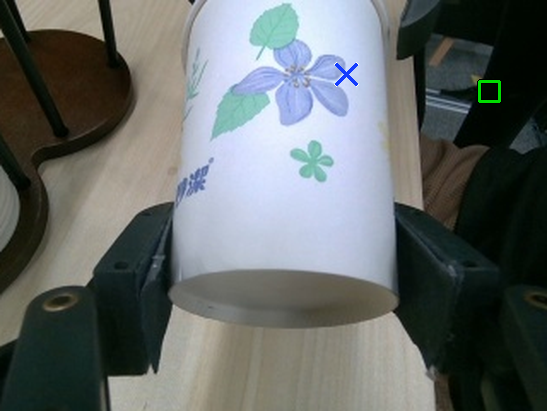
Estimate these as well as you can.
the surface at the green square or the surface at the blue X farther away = surface at the green square
